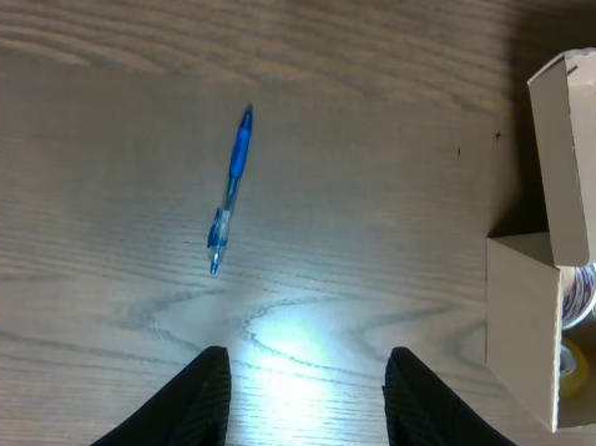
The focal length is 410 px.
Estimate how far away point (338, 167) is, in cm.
35.4
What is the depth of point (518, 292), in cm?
33.5
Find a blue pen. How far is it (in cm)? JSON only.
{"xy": [220, 229], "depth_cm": 35.3}
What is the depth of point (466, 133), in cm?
35.7
